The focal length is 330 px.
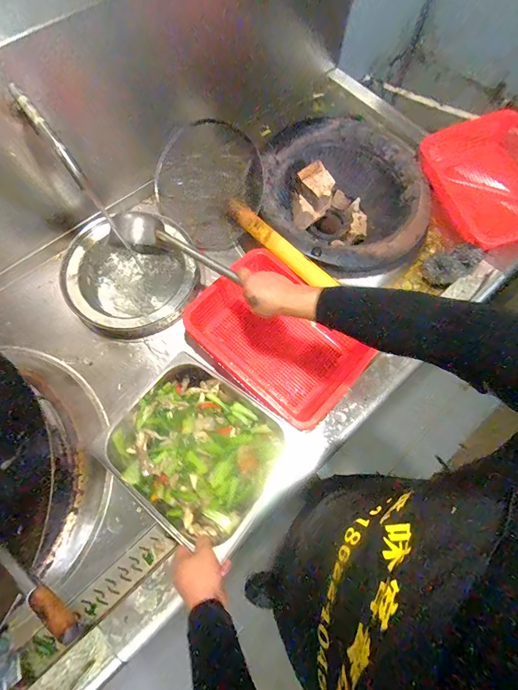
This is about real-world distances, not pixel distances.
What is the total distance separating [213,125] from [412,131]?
2.033 feet

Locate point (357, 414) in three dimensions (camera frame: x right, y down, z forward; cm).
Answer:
(20.5, 14.5, 69.4)

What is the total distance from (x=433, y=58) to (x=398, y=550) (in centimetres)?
191.8

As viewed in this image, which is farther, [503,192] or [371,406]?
[503,192]

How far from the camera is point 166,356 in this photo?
76.4 centimetres

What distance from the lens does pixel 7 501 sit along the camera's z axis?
0.582m

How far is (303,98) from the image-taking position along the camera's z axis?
3.677 ft

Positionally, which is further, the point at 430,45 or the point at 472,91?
the point at 472,91

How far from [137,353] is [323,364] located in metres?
0.428

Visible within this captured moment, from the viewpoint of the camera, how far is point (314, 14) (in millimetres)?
936

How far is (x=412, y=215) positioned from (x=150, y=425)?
83.7cm

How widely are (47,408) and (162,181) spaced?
616 millimetres

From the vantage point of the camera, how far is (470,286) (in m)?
0.786

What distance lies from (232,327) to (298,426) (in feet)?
0.868

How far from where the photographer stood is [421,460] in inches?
47.33

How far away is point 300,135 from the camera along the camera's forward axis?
3.024ft

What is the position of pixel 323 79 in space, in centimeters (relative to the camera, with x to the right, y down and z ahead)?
(20.7, -85.0, 106.2)

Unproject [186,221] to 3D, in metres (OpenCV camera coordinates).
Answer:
(-0.197, -0.337, 0.903)

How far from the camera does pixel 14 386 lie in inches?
25.44

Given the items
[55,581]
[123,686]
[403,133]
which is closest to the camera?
[55,581]

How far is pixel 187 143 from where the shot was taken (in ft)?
2.779

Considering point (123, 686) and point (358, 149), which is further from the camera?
point (123, 686)

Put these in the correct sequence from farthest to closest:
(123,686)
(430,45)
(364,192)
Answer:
(430,45), (123,686), (364,192)
